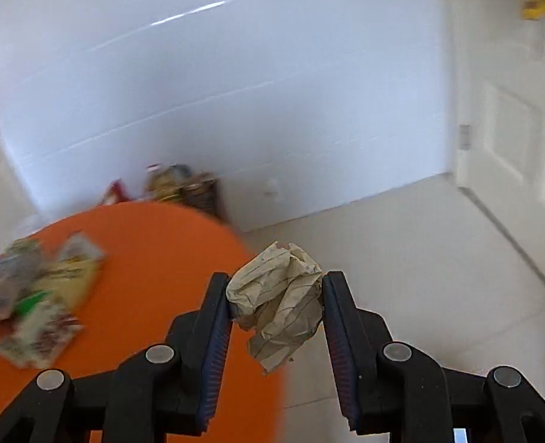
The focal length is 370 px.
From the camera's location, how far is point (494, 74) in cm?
98.3

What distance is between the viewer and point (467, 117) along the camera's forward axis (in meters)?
1.258

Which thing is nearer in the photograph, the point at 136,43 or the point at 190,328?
the point at 190,328

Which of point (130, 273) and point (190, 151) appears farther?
point (190, 151)

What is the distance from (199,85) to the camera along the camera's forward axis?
121.1 cm

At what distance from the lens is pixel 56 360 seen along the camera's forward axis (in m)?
0.340

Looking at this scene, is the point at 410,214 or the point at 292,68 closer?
the point at 292,68

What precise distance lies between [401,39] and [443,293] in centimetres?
92.0

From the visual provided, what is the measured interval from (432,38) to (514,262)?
0.891 meters

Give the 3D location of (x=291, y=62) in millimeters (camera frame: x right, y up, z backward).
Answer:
(68, 551, -1210)

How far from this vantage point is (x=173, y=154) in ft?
4.435

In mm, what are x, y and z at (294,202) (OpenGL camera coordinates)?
(92, 80, -1541)

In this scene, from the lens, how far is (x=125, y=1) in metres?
0.990

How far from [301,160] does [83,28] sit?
964mm

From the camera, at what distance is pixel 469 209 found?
1.356 metres

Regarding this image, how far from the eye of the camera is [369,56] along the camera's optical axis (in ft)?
4.036

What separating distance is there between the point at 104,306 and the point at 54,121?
111.5cm

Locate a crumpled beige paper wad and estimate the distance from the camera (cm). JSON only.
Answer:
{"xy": [279, 305], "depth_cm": 11.5}
